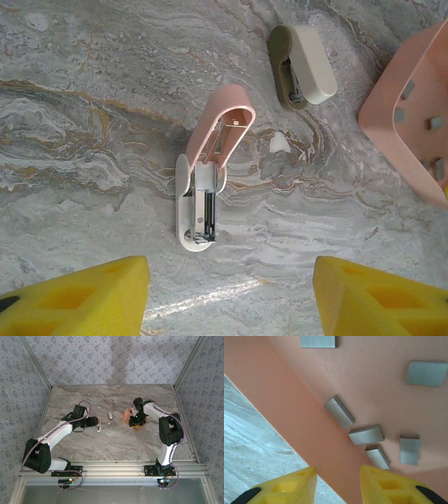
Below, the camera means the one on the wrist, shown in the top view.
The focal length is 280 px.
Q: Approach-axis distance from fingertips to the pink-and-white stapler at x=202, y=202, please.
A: Approx. 8.2 centimetres
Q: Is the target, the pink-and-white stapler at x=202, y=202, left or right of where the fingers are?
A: Left
